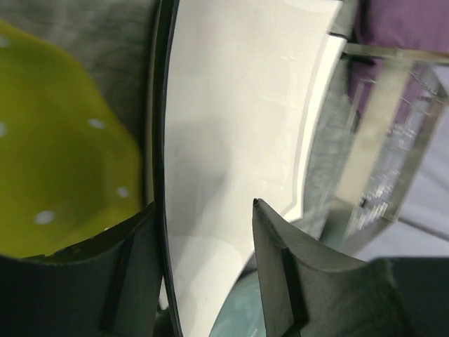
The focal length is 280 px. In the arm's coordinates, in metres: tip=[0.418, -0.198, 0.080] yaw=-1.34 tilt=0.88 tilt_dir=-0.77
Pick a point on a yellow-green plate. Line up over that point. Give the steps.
Yellow-green plate: at (71, 161)
Going straight down, the gripper lands at: (168, 177)
Error right in the picture ~ -0.053 m
Error up in the picture ~ 0.029 m
Picture right, in the arm's axes = (cos(yaw), sin(yaw)) = (cos(-1.34), sin(-1.34)) = (0.229, -0.973)
Picture up, in the arm's axes = (-sin(yaw), cos(yaw)) = (0.973, 0.229)
Move = error right * picture right + error up * picture up = -0.053 * (0.229, -0.973) + 0.029 * (0.973, 0.229) = (0.016, 0.058) m
Goal = tip + move = (0.418, -0.198) + (0.016, 0.058) = (0.434, -0.140) m
Distance to move = sqrt(0.016**2 + 0.058**2) = 0.060 m
Lined up before moving (within 0.02 m)? 0.060 >= 0.02, so no
